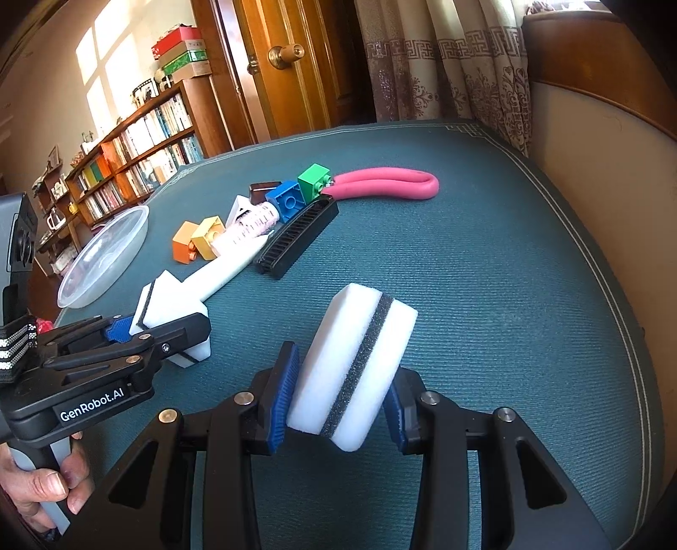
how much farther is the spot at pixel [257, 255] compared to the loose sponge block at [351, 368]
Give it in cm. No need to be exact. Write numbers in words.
Twelve centimetres

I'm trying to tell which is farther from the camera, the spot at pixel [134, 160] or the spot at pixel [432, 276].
The spot at pixel [134, 160]

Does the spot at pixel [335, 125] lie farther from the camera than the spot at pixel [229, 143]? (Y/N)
N

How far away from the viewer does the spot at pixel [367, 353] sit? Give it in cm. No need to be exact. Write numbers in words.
Eight centimetres

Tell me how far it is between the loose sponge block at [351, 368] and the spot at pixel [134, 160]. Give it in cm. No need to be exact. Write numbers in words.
One hundred seventy-six centimetres

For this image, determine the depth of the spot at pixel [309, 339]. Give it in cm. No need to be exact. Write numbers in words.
Sixteen centimetres

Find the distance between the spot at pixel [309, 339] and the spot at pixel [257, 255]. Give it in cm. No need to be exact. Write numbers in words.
Nine centimetres

